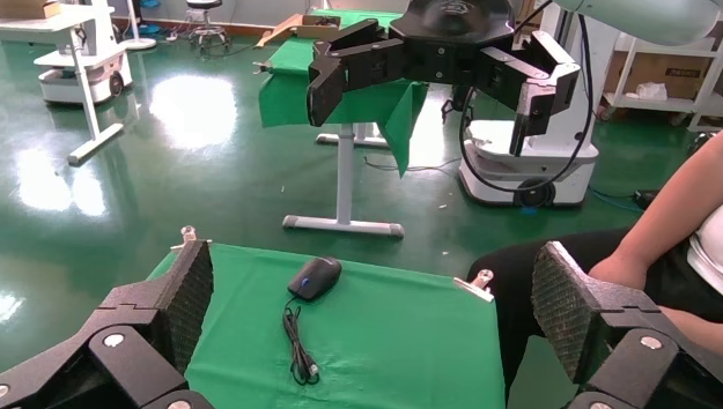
the mouse camera distance (centimeters) = 86
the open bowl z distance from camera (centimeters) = No open bowl in this image.
measured depth of the spot at pixel <312, 196> (centimeters) = 271
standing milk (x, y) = Not found.
